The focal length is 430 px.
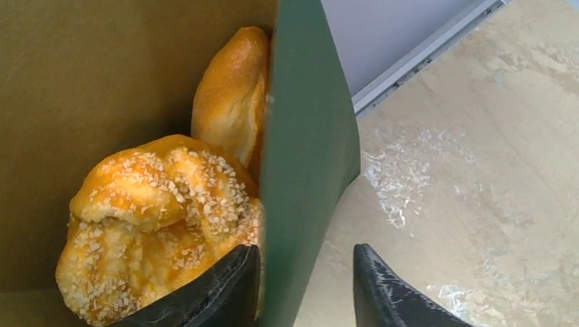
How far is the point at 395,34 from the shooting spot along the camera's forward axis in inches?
19.28

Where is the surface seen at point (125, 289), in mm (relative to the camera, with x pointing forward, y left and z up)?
(226, 84, -65)

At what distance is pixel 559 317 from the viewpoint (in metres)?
0.396

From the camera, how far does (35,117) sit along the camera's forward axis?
0.758 ft

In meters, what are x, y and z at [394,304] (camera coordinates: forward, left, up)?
(0.089, -0.022, -0.030)

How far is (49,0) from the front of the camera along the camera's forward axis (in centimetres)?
20.6

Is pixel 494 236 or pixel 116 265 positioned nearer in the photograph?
pixel 116 265

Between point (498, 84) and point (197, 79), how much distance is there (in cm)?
34.8

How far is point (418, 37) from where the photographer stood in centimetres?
54.0

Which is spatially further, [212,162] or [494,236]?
[494,236]

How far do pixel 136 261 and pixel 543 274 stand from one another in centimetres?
38.6

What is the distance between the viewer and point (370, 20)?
0.429 m

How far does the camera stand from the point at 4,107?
0.212m

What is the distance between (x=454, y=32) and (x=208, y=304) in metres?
0.528

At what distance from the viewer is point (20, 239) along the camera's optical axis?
9.55 inches

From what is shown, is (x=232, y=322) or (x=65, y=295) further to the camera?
(x=65, y=295)

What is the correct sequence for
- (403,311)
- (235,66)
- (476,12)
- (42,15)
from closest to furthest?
(403,311)
(42,15)
(235,66)
(476,12)

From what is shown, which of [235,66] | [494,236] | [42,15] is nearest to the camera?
[42,15]

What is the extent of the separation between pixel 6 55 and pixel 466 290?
413 millimetres

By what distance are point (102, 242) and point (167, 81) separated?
12.0cm

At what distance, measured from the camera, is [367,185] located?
1.539 ft

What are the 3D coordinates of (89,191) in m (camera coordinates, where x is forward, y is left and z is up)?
(0.216, 0.096, -0.014)

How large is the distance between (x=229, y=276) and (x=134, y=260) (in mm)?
142
